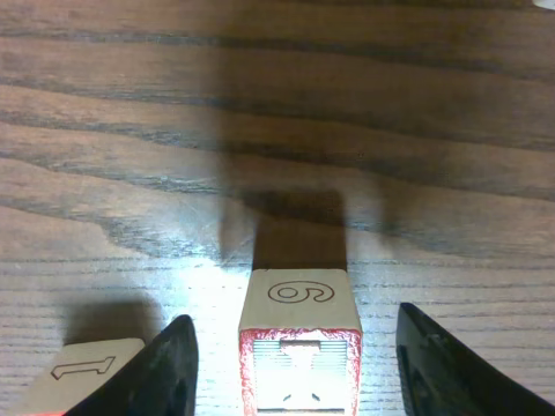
gripper aim correction toward the block at 298,325 (cm; use signs: + is right and down):
(0.3, -0.9)
the block at 298,325 camera range (cm):
8.9
